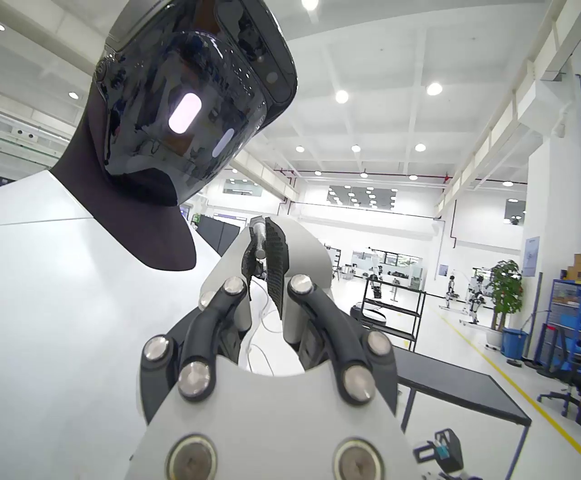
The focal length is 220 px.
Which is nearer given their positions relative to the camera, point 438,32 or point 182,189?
point 182,189

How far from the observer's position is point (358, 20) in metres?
3.583

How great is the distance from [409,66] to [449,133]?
2.136m

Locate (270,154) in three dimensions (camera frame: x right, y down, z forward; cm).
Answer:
(-32.1, -263.4, 744.7)

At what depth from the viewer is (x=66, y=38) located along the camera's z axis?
339.6cm

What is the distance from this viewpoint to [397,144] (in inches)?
231.19

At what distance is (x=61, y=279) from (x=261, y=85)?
234mm

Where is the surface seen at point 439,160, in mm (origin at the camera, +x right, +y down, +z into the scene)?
(4560, -2036, 5964)

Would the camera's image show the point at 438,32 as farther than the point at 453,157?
No

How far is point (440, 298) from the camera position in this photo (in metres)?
6.230

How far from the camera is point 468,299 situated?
559.4 centimetres

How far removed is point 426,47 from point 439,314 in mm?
6049

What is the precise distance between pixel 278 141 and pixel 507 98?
553.1 cm

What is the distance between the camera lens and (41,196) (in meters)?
0.169

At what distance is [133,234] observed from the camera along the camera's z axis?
0.663 ft

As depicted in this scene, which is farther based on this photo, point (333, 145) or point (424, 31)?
point (333, 145)

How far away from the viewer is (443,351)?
3.439m

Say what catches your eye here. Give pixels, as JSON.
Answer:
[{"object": "small threaded bolt", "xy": [258, 233]}]
